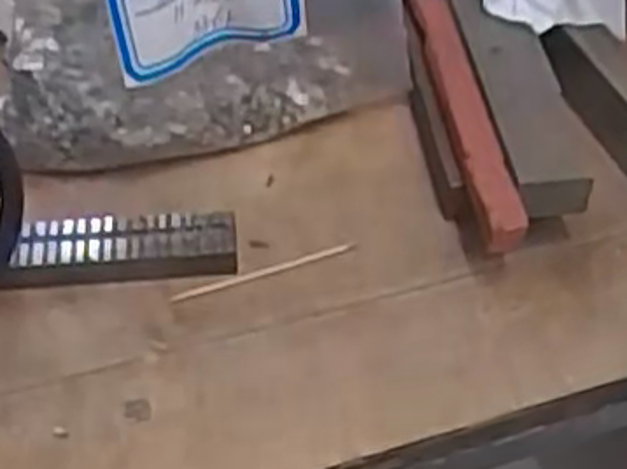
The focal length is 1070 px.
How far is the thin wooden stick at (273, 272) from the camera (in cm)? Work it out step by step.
Endpoints: (171, 300), (354, 246)
Real size: about 5.8 cm
Size in the image = sqrt((354 - 171)^2 + (300 - 246)^2) = 191 px
Distance from the camera = focal length * real size / size in the image = 1070 * 5.8 / 191 = 32.5 cm
